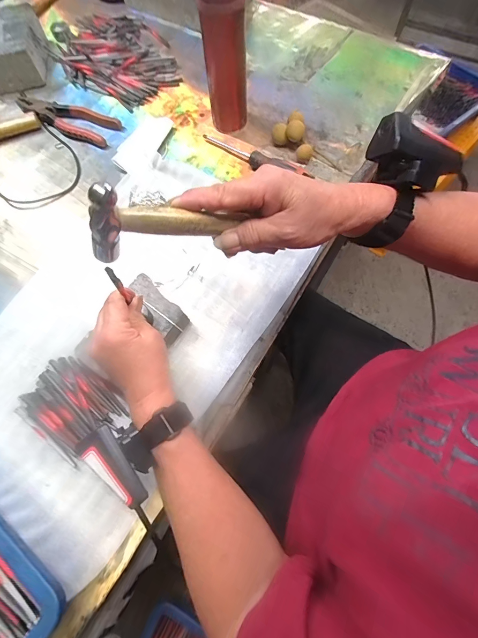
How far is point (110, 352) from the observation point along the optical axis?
285mm

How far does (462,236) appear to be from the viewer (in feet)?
0.885

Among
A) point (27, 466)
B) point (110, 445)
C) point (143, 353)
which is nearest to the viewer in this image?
point (110, 445)

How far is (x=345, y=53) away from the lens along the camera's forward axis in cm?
60.5

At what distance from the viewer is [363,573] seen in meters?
0.182

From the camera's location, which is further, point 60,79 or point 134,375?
point 60,79

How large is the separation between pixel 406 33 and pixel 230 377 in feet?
6.026

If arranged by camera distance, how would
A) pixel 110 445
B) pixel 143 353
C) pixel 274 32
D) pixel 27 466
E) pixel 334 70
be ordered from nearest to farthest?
pixel 110 445 < pixel 143 353 < pixel 27 466 < pixel 334 70 < pixel 274 32

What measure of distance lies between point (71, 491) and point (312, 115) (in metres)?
0.660

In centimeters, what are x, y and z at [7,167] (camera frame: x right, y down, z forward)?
(-38.2, -25.0, 52.7)

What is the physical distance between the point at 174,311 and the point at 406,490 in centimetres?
29.1

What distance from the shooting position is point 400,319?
3.356 feet

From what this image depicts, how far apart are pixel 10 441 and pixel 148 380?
0.218m

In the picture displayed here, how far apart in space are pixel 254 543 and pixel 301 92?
2.201 feet

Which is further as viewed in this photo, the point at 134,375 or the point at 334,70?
the point at 334,70

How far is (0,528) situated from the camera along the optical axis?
0.286m

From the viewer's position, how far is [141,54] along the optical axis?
1.940 ft

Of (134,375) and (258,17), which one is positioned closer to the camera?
(134,375)

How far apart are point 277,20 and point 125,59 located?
1.085 feet

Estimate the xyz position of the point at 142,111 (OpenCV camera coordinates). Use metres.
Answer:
(-0.170, -0.367, 0.565)

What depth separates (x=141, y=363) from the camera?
293mm

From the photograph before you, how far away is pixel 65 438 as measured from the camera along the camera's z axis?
363 mm

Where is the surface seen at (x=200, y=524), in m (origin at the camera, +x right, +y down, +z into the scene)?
(-0.030, 0.160, 0.249)
